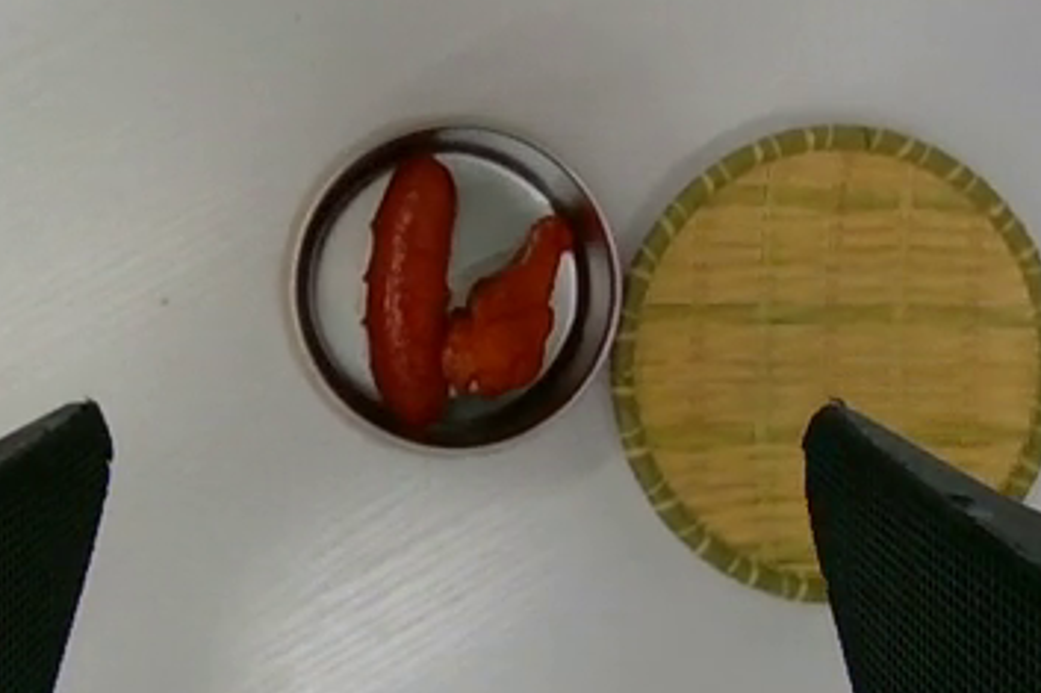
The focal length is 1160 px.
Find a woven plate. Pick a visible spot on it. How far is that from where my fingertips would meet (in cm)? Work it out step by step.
Where the fingertips would meet: at (448, 426), depth ≈ 14.9 cm
Woven plate: at (836, 260), depth ≈ 44.3 cm
Ahead = object depth - fingertip depth = 44.3 - 14.9 = 29.4 cm
Right of the fingertips ≈ 14.1 cm
Down from the fingertips ≈ -2.3 cm
Total distance = √(ahead² + right² + down²) = √(29.4² + 14.1² + (-2.3)²) = 32.7 cm
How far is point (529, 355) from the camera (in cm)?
40.0
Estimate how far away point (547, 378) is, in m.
0.405
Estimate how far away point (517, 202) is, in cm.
42.5
